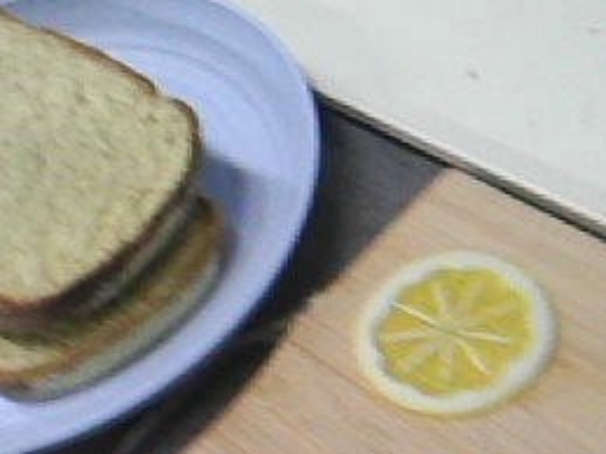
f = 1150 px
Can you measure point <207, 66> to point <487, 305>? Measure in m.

0.155 meters

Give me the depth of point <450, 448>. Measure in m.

0.338 meters

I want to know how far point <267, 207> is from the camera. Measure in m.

0.414 meters

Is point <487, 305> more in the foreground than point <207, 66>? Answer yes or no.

yes

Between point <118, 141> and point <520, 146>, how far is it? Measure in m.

0.143 meters

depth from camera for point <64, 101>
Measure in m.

0.404 meters

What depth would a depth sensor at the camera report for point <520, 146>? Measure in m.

0.423 meters

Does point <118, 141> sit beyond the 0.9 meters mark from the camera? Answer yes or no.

no

